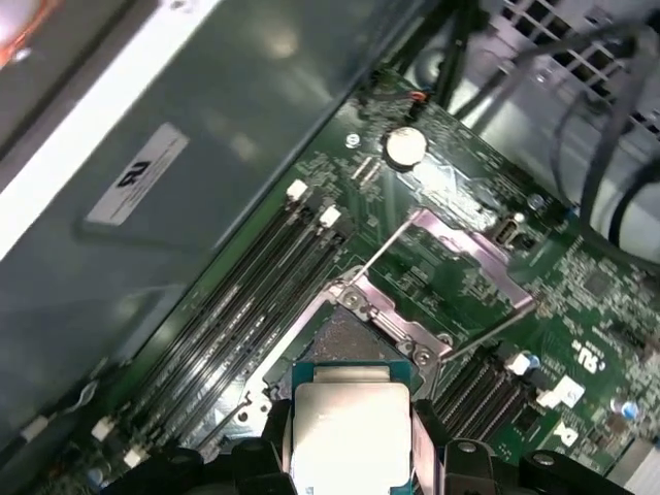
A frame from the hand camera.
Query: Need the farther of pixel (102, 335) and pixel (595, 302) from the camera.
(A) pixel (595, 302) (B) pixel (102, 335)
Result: A
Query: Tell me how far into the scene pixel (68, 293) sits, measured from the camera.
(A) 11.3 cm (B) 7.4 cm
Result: A
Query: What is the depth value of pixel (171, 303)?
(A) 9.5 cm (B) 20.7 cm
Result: B
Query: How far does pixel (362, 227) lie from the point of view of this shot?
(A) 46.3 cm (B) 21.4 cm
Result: B
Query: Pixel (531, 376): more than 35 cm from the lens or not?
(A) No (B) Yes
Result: A
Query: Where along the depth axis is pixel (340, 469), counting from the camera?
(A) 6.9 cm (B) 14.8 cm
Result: B
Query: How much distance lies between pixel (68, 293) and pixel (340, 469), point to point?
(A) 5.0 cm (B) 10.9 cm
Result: B
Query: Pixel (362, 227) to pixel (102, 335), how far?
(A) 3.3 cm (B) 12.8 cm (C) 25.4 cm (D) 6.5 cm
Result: B
